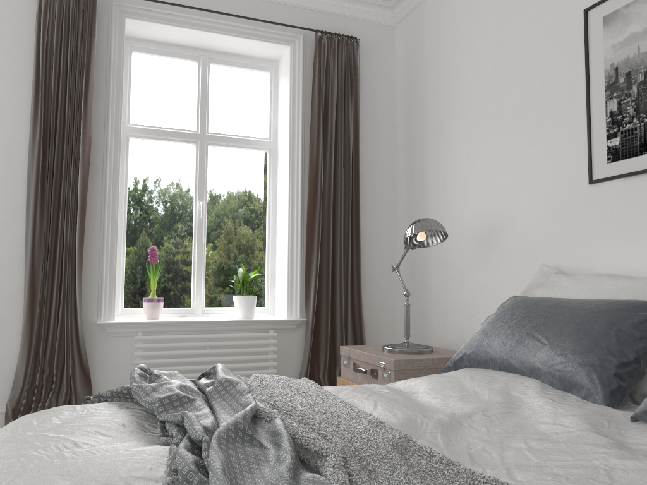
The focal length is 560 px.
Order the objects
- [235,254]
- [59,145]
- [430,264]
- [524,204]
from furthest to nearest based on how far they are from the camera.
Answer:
[235,254], [430,264], [59,145], [524,204]

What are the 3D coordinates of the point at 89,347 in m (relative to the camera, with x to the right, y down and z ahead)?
(-1.40, 0.63, 3.35)

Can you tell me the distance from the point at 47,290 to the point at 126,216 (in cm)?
77

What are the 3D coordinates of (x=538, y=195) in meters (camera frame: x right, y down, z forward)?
(1.08, -0.24, 2.82)

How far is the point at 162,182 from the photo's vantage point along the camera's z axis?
393 centimetres

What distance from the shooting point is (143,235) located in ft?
12.6

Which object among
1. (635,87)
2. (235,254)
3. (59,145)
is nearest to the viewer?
(635,87)

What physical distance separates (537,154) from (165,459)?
235cm

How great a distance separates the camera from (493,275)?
3121 mm

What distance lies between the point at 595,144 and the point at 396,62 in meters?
2.10

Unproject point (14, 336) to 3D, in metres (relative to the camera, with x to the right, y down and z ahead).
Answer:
(-1.77, 0.54, 3.21)

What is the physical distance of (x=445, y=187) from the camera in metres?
3.59

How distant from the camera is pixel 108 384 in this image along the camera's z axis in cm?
338

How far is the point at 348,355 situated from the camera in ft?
10.3

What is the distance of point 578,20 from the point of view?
262 centimetres

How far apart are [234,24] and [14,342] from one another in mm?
2443

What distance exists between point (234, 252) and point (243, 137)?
85 centimetres

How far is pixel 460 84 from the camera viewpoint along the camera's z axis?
3469 millimetres

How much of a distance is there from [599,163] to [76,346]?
9.64 ft

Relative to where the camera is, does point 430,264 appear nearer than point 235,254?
Yes

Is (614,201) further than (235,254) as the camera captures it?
No

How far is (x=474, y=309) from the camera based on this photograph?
3261mm

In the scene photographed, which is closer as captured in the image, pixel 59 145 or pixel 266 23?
pixel 59 145
